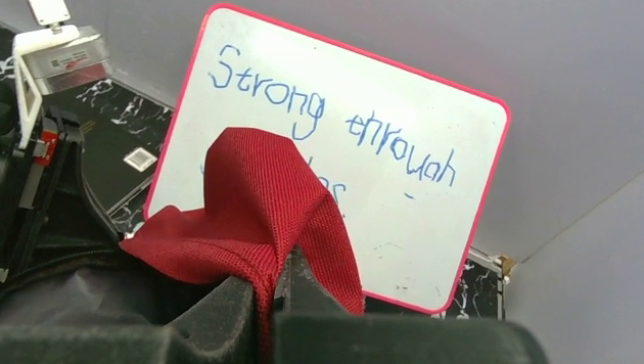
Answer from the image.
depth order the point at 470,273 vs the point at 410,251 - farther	point at 470,273
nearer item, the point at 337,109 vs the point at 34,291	point at 34,291
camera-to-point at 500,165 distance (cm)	68.0
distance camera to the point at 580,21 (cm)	53.8
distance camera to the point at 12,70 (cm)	65.1
